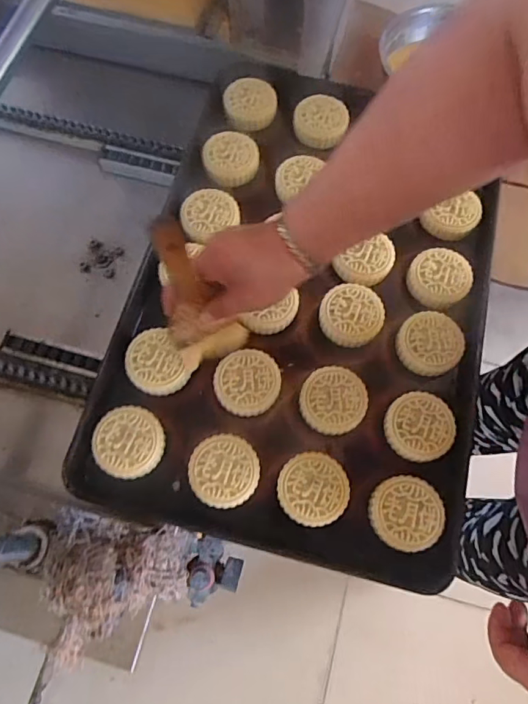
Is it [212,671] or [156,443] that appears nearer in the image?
[156,443]

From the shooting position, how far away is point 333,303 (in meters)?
0.543

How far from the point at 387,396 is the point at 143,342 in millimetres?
276

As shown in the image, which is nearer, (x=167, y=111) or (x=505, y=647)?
(x=505, y=647)

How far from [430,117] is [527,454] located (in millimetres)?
418

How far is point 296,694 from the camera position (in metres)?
1.043

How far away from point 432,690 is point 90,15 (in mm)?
1413

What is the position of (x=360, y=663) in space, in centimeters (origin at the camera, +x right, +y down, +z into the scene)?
(21.7, 69.9, 106.5)

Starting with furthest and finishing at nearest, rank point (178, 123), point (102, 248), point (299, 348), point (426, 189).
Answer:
point (178, 123) > point (102, 248) > point (299, 348) > point (426, 189)

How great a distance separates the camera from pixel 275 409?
1.768 feet

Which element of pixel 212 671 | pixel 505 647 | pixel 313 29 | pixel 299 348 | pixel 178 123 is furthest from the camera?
pixel 212 671

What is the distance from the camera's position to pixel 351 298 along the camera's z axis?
0.547 m

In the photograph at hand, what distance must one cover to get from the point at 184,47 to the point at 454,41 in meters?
0.496

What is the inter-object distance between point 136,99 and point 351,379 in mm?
524

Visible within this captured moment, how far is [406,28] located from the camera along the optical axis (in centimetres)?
85.5

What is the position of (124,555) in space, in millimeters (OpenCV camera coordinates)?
(-138, 201, 471)

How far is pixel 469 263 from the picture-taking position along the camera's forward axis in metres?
0.564

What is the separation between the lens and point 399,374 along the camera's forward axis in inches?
21.10

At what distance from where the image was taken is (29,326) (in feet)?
1.941

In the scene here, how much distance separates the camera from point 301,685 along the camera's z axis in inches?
41.20

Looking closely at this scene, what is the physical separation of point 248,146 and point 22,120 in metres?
0.328

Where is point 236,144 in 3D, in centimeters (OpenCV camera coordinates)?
(-3.5, -26.9, 61.7)

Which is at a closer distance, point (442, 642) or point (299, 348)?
point (299, 348)
